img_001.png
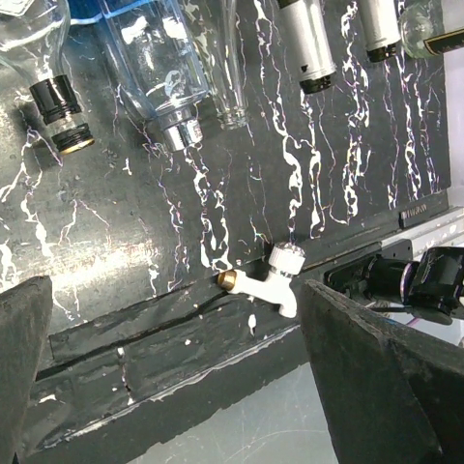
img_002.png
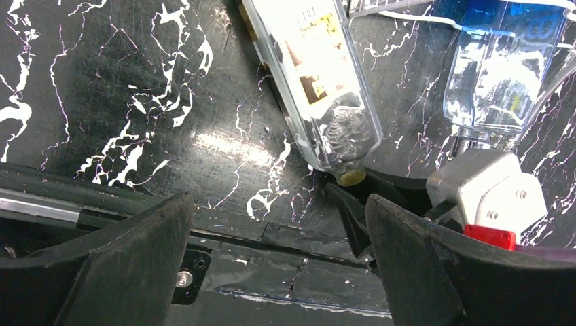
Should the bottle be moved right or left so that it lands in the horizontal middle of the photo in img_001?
Right
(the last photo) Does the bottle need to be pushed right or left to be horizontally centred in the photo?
Left
